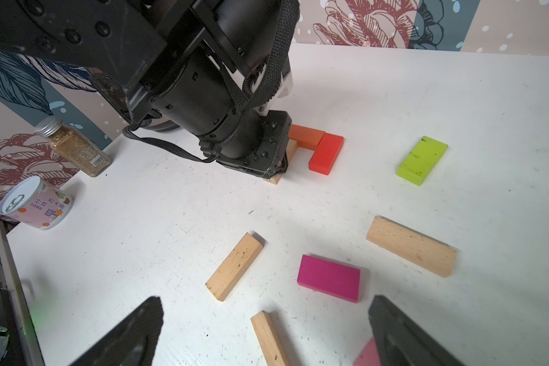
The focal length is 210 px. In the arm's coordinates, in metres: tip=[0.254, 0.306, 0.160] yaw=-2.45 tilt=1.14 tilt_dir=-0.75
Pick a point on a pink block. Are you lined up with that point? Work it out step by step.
Pink block: pixel (370, 359)
Going straight down, the gripper lands at: (307, 338)
Error right in the picture: about 0.052 m
Error up in the picture: about -0.016 m
Picture right, in the arm's axes = (cos(yaw), sin(yaw)) = (cos(-2.45), sin(-2.45)) = (-0.770, -0.638)
Picture up, in the arm's axes = (-sin(yaw), cos(yaw)) = (0.638, -0.770)
Move = error right * picture right + error up * picture up = 0.052 * (-0.770, -0.638) + (-0.016) * (0.638, -0.770) = (-0.050, -0.021) m
New position = tip + move = (0.254, 0.306) + (-0.050, -0.021) = (0.204, 0.285) m
Distance to move = sqrt((-0.050)^2 + (-0.021)^2) = 0.054 m
Lined up (within 0.02 m)? 0.054 >= 0.02, so no
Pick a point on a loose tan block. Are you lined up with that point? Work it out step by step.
Loose tan block: pixel (272, 342)
Going straight down, the gripper lands at: (307, 338)
Error right in the picture: about -0.029 m
Error up in the picture: about -0.005 m
Picture right, in the arm's axes = (cos(yaw), sin(yaw)) = (cos(-2.45), sin(-2.45)) = (-0.770, -0.638)
Picture up, in the arm's axes = (-sin(yaw), cos(yaw)) = (0.638, -0.770)
Move = error right * picture right + error up * picture up = -0.029 * (-0.770, -0.638) + (-0.005) * (0.638, -0.770) = (0.019, 0.022) m
New position = tip + move = (0.254, 0.306) + (0.019, 0.022) = (0.273, 0.328) m
Distance to move = sqrt(0.019^2 + 0.022^2) = 0.029 m
Lined up (within 0.02 m)? 0.029 >= 0.02, so no
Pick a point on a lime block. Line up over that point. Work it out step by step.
Lime block: pixel (422, 160)
Going straight down, the gripper lands at: (307, 338)
Error right in the picture: about 0.163 m
Error up in the picture: about 0.167 m
Picture right, in the arm's axes = (cos(yaw), sin(yaw)) = (cos(-2.45), sin(-2.45)) = (-0.770, -0.638)
Picture up, in the arm's axes = (-sin(yaw), cos(yaw)) = (0.638, -0.770)
Move = error right * picture right + error up * picture up = 0.163 * (-0.770, -0.638) + 0.167 * (0.638, -0.770) = (-0.019, -0.233) m
New position = tip + move = (0.254, 0.306) + (-0.019, -0.233) = (0.235, 0.073) m
Distance to move = sqrt((-0.019)^2 + (-0.233)^2) = 0.234 m
Lined up already (within 0.02 m)? 0.234 >= 0.02, so no
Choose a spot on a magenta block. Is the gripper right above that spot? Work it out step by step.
Magenta block: pixel (328, 277)
Going straight down, the gripper lands at: (307, 338)
Error right in the picture: about 0.030 m
Error up in the picture: about 0.047 m
Picture right, in the arm's axes = (cos(yaw), sin(yaw)) = (cos(-2.45), sin(-2.45)) = (-0.770, -0.638)
Picture up, in the arm's axes = (-sin(yaw), cos(yaw)) = (0.638, -0.770)
Move = error right * picture right + error up * picture up = 0.030 * (-0.770, -0.638) + 0.047 * (0.638, -0.770) = (0.007, -0.055) m
New position = tip + move = (0.254, 0.306) + (0.007, -0.055) = (0.261, 0.251) m
Distance to move = sqrt(0.007^2 + (-0.055)^2) = 0.055 m
Lined up (within 0.02 m)? 0.055 >= 0.02, so no
